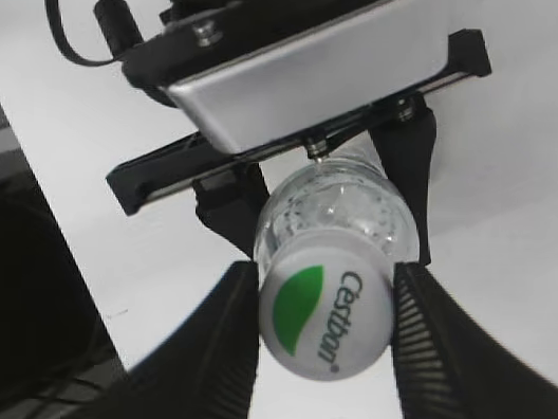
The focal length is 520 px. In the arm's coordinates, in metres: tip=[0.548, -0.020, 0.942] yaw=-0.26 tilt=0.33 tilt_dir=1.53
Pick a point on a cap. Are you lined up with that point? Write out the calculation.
Cap: at (326, 322)
Spot straight below the gripper: (328, 302)
Gap right in the picture ≈ 0.001 m
Gap up in the picture ≈ 0.000 m
Picture right, in the arm's axes = (cos(yaw), sin(yaw)) = (cos(-0.26), sin(-0.26)) = (0.966, -0.257)
Picture up, in the arm's axes = (-sin(yaw), cos(yaw)) = (0.257, 0.966)
Move = gap right * picture right + gap up * picture up = 0.001 * (0.966, -0.257) + 0.000 * (0.257, 0.966) = (0.001, 0.000) m
Target = tip + move = (0.548, -0.020) + (0.001, 0.000) = (0.549, -0.020) m
Distance to move = sqrt(0.001^2 + 0.000^2) = 0.001 m
Lined up (within 0.02 m)? 0.001 < 0.02, so yes
